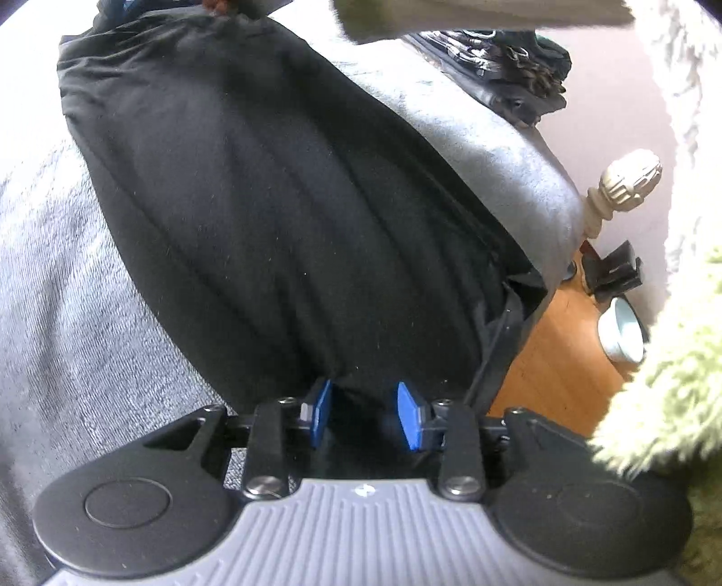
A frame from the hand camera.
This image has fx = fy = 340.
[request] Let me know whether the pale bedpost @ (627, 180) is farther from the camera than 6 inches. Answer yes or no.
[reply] Yes.
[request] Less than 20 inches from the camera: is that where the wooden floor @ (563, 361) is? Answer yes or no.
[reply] No.
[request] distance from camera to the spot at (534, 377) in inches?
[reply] Approximately 37.6 inches.
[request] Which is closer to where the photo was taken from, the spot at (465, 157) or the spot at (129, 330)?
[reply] The spot at (129, 330).
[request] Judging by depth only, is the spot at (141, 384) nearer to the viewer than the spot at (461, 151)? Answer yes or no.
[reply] Yes.
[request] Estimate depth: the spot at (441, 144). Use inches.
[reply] Approximately 9.7 inches.
